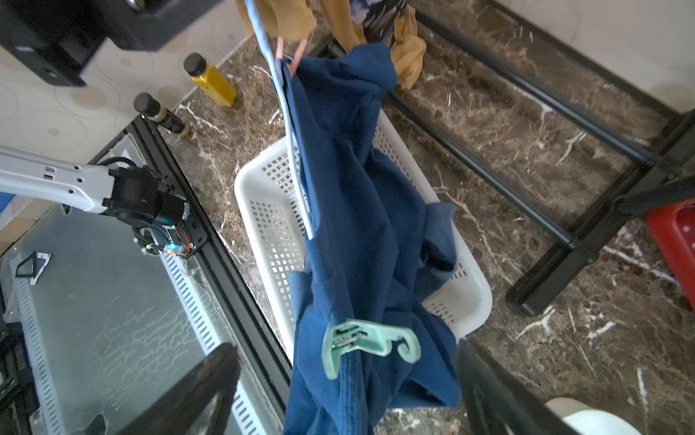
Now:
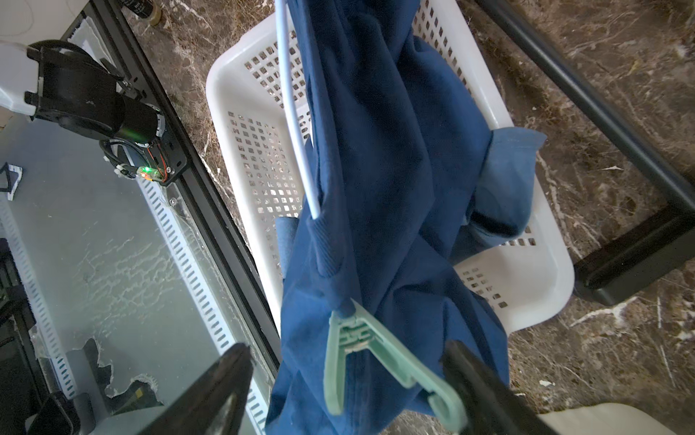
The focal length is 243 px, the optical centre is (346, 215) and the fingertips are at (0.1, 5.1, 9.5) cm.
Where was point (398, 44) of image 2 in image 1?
[364, 154]
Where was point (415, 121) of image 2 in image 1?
[380, 202]
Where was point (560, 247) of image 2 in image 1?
[480, 274]
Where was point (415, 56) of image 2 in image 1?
[375, 161]
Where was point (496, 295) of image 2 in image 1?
[450, 315]
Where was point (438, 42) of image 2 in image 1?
[390, 151]
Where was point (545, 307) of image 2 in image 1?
[477, 318]
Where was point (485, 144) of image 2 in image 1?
[424, 213]
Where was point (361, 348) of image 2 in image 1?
[353, 348]
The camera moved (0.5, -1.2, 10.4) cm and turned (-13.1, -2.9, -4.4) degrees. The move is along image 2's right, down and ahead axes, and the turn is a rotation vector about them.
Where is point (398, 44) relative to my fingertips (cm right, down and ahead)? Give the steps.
Match in image 1: (364, 154)
Lens distortion: small, but non-square pixels can throw off triangulation
Depth by eye: about 21.5 cm
Right of the camera: about 4.6 cm
Down from the camera: about -14.2 cm
Offset = (right, down, depth) - fingertips = (4.6, -14.2, 21.5) - (0.1, 5.1, 9.5) = (4.5, -19.3, 12.0) cm
Would closing now pinch that exact spot? no
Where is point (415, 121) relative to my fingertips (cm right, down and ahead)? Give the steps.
Match in image 1: (380, 202)
Lens distortion: small, but non-square pixels can throw off triangulation
Depth by eye: about 20.1 cm
Right of the camera: about 5.7 cm
Down from the camera: about -7.3 cm
Offset = (right, down, depth) - fingertips = (5.7, -7.3, 20.1) - (0.1, 5.1, 9.5) = (5.6, -12.4, 10.6) cm
Would closing now pinch that exact spot? no
